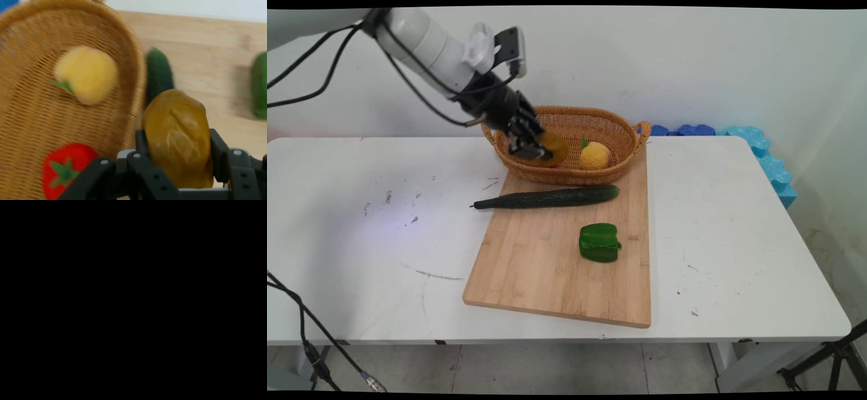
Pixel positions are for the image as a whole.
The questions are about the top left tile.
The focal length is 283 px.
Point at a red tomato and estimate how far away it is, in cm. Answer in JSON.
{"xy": [66, 169], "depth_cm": 32.4}
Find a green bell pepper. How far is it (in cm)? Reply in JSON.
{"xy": [266, 84], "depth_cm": 32.2}
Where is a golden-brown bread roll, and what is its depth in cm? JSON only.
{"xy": [179, 138], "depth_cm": 17.1}
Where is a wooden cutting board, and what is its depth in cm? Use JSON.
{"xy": [214, 46], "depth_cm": 41.0}
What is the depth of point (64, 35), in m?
0.447
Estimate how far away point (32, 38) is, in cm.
44.4
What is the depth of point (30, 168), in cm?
40.3
